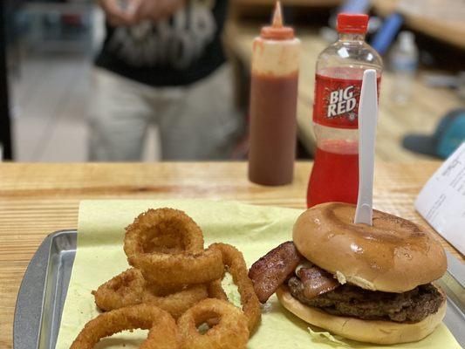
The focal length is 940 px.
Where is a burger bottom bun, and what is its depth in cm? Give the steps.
Location: (363, 325)
Endpoints: (279, 301), (433, 331)
Apparent size = √((433 − 279)² + (331 − 301)²) = 157 px
Actual size ≈ 12.3 cm
Distance from the camera = focal length × actual size / apparent size = 940 × 12.3 / 157 = 73.6 cm
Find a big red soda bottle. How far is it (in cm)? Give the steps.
Location: (340, 112)
Endpoints: (328, 201), (352, 15)
Apparent size = √((352 − 328)² + (201 − 15)²) = 188 px
Actual size ≈ 18.1 cm
Distance from the camera = focal length × actual size / apparent size = 940 × 18.1 / 188 = 90.5 cm
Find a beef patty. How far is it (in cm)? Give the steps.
Location: (373, 303)
Endpoints: (293, 296), (440, 304)
Apparent size = √((440 − 293)² + (304 − 296)²) = 147 px
Actual size ≈ 11.6 cm
Distance from the camera = focal length × actual size / apparent size = 940 × 11.6 / 147 = 74.2 cm
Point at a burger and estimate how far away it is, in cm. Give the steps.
Location: (357, 276)
Endpoints: (256, 262), (442, 291)
Apparent size = √((442 − 256)² + (291 − 262)²) = 188 px
Actual size ≈ 15.0 cm
Distance from the camera = focal length × actual size / apparent size = 940 × 15.0 / 188 = 75.0 cm
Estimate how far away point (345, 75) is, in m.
0.877
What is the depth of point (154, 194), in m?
0.996
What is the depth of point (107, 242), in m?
0.874
